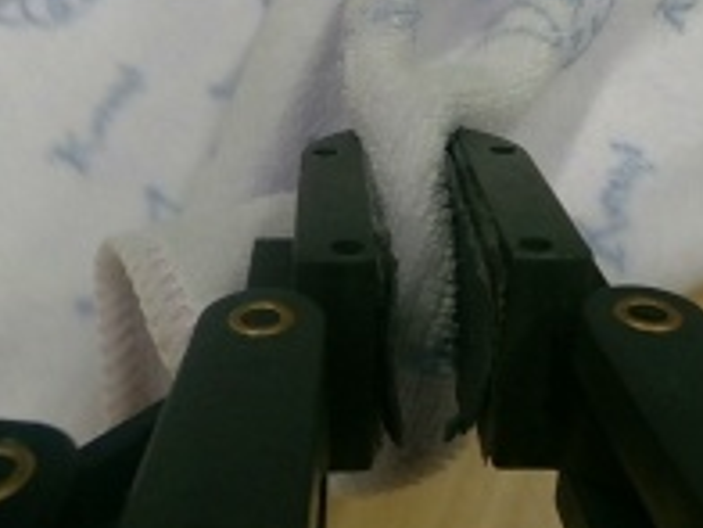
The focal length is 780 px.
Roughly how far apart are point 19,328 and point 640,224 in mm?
105

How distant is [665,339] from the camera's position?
71 mm

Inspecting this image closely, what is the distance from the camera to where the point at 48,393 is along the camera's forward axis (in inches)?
5.16

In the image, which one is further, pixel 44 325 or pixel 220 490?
pixel 44 325

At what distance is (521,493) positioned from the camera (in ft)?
0.443

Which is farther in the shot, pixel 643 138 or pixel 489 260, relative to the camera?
pixel 643 138

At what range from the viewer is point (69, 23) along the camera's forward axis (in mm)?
165

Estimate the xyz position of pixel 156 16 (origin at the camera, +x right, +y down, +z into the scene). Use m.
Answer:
(-0.043, -0.054, 0.167)

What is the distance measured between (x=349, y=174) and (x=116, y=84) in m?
0.084

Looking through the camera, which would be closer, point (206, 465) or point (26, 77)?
point (206, 465)

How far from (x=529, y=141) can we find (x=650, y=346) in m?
0.057

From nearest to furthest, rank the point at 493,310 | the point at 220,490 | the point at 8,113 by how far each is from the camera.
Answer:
1. the point at 220,490
2. the point at 493,310
3. the point at 8,113

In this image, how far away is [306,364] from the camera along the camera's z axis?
0.070 m

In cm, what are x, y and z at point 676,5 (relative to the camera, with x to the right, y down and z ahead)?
(5.5, -4.3, 12.8)

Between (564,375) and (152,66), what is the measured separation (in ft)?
0.382

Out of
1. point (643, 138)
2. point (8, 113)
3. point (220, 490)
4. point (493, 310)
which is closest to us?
point (220, 490)

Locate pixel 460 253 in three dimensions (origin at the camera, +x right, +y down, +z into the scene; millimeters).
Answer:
(14, -1, 99)

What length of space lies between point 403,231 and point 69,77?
0.095m

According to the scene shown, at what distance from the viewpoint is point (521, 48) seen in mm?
115

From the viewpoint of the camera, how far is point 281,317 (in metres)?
0.076

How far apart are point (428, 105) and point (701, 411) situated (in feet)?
0.189

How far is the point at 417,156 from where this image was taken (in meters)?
0.104

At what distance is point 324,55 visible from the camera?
0.141 metres
